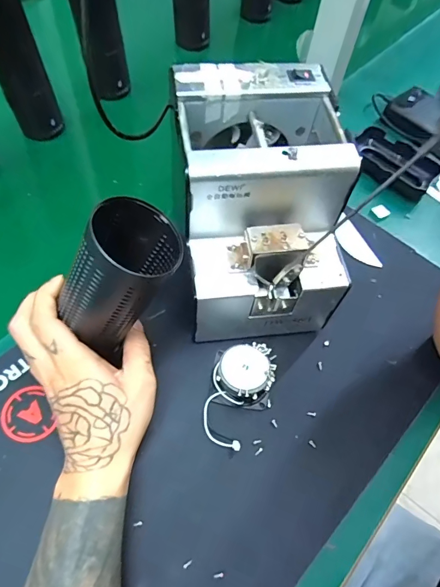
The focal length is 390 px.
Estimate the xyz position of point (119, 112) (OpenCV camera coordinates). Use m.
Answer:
(-0.178, -0.313, 0.737)

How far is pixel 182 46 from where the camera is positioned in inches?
26.33

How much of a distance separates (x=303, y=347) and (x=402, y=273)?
0.510ft

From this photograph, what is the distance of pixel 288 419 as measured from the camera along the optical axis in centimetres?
32.7

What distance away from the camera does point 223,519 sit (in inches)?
11.02

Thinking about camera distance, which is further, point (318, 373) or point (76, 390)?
point (318, 373)

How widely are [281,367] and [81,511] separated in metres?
0.203

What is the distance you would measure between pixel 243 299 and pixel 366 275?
0.183m

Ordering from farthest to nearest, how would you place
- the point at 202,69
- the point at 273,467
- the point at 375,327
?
the point at 375,327, the point at 202,69, the point at 273,467

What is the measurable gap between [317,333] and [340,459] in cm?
11.7

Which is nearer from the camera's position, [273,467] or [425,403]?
[273,467]

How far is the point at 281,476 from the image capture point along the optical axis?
30.0 centimetres

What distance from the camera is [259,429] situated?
0.320 metres

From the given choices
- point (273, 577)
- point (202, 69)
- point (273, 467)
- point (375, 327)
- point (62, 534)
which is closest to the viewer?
point (62, 534)

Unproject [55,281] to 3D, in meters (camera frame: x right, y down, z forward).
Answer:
(-0.118, -0.007, 0.280)

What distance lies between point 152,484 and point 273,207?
0.779 ft

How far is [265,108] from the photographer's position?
34.2 cm

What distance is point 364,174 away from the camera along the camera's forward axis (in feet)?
1.692

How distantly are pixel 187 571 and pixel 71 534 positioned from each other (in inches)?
3.70

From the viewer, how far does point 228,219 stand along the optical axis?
332 millimetres

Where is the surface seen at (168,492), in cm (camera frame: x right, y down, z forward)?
(-4.0, 15.6, 28.5)

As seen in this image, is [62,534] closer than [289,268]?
Yes

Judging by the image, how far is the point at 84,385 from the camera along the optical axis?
250 mm
